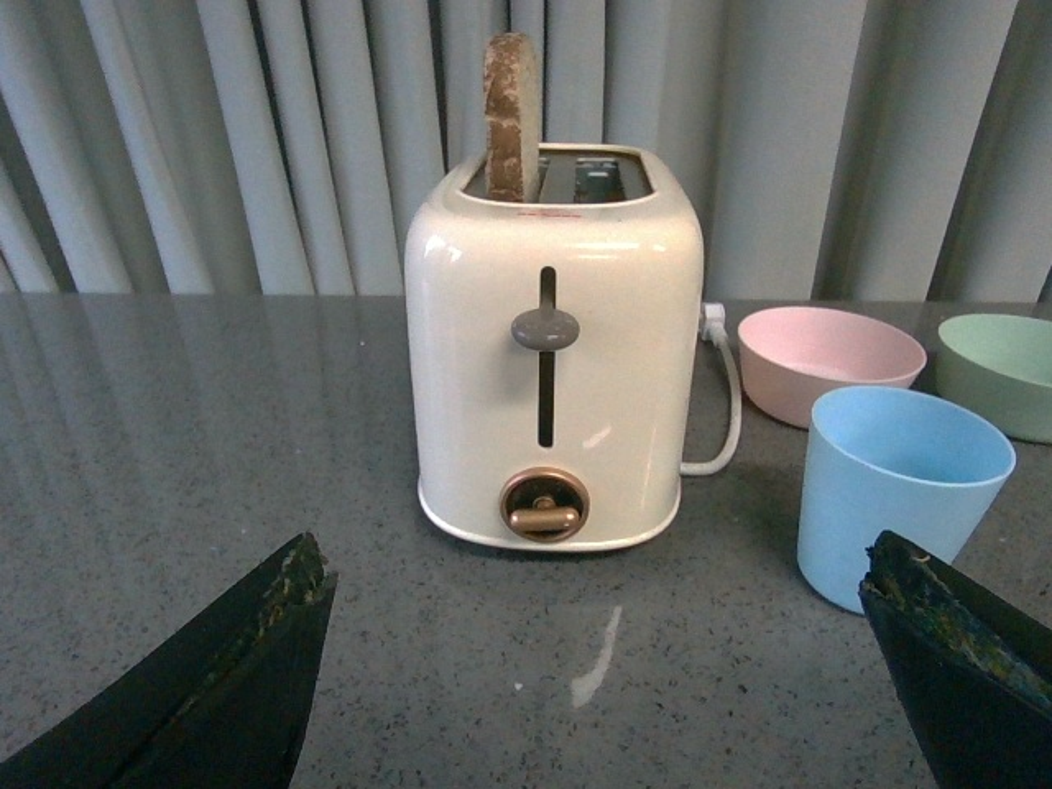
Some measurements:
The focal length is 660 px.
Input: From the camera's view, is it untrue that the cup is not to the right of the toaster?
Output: yes
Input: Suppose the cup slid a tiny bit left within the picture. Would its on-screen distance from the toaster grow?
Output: no
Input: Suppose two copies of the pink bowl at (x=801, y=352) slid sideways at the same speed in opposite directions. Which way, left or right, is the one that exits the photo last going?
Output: left
